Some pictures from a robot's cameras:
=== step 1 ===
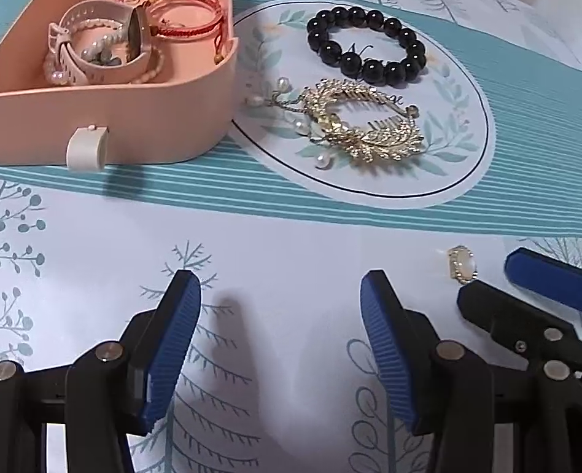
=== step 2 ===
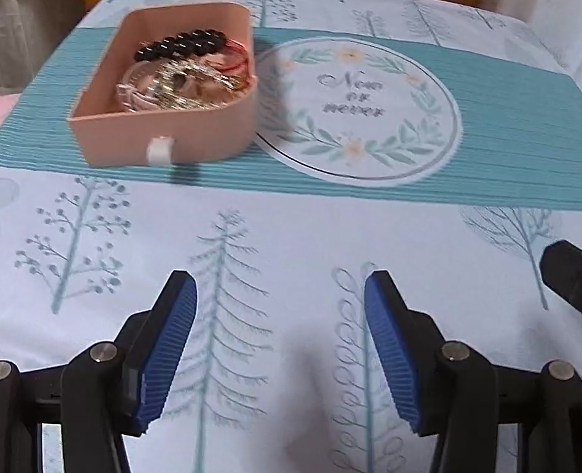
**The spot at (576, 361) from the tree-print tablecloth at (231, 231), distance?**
Around 10.0 in.

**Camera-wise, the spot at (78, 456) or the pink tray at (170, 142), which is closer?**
The spot at (78, 456).

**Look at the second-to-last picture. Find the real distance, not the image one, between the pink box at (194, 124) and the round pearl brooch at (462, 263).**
Around 5.7 in.

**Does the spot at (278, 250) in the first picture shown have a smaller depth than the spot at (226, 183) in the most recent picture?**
Yep.

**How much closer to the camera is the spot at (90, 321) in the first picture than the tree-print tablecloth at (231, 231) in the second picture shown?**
4.0 in.

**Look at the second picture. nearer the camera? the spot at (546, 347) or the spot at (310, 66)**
The spot at (546, 347).

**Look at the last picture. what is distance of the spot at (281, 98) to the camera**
Around 12.1 in.

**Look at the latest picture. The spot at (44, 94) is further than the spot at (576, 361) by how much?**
Around 4.2 in.

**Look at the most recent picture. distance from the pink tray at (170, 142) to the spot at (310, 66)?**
Around 6.8 in.

